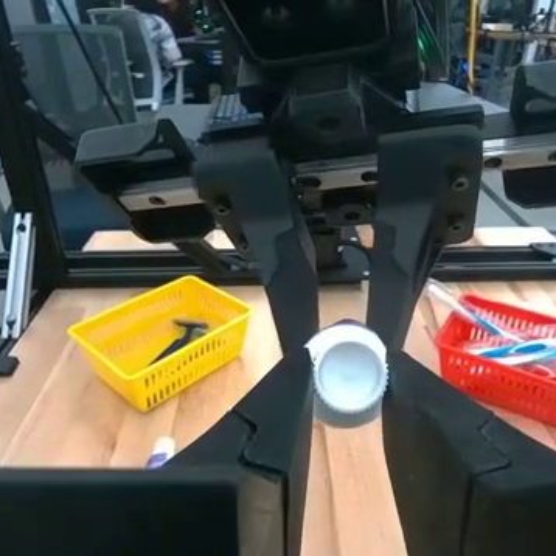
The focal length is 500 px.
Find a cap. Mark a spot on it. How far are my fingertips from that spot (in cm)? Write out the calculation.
Where the fingertips would meet: at (355, 368), depth ≈ 10.9 cm
Cap: at (347, 348), depth ≈ 9.8 cm
Forward = object depth − fingertip depth = 9.8 − 10.9 = -1.1 cm
Right of the fingertips ≈ -0.3 cm
Down from the fingertips ≈ -0.6 cm
Total distance = √(forward² + right² + down²) = √((-1.1)² + (-0.3)² + (-0.6)²) = 1.3 cm
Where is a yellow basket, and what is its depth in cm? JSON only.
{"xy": [121, 339], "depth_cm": 52.8}
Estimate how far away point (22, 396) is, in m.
0.49
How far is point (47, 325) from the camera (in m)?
0.59
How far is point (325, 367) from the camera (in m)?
0.10
